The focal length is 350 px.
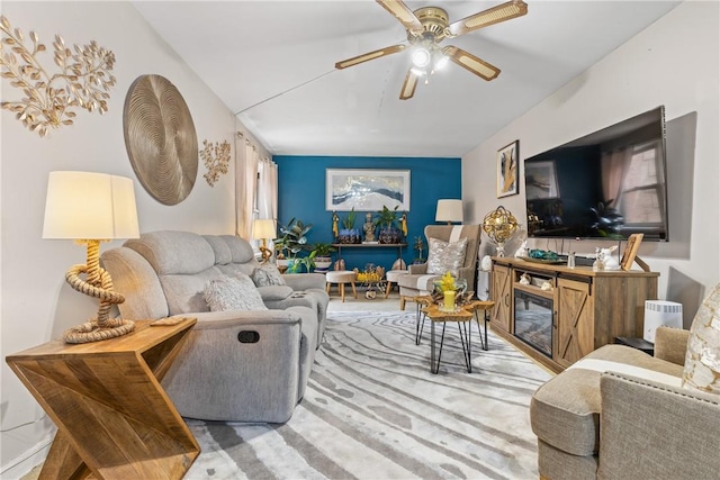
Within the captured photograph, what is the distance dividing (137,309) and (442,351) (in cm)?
221

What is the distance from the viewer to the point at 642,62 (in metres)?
2.40

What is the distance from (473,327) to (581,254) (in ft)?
4.23

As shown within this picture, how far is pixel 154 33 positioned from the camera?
2.39 m

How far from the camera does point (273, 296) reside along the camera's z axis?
255cm

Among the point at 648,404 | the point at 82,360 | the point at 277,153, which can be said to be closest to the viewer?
the point at 648,404

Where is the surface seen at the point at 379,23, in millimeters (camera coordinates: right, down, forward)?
(130, -1430, 2314)

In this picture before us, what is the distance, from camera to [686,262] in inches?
83.7

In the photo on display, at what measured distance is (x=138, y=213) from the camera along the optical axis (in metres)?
2.22

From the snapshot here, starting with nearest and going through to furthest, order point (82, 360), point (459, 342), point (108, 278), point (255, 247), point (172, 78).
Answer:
1. point (82, 360)
2. point (108, 278)
3. point (172, 78)
4. point (459, 342)
5. point (255, 247)

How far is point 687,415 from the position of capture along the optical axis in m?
0.92

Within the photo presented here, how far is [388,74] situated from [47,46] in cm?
229

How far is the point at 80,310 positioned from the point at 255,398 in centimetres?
99

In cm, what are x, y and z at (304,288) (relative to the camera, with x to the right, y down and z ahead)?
(-54, 47, 343)

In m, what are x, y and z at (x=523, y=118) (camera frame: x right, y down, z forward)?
(1.90, -1.41, 4.07)

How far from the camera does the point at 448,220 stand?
5.69m

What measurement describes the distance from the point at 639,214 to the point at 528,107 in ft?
6.76

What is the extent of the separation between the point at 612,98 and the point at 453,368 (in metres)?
2.38

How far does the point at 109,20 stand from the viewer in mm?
1962

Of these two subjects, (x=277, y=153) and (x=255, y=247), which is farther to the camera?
(x=277, y=153)

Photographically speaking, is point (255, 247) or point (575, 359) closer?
point (575, 359)

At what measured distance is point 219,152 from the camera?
11.7 ft

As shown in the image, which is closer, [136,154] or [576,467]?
[576,467]
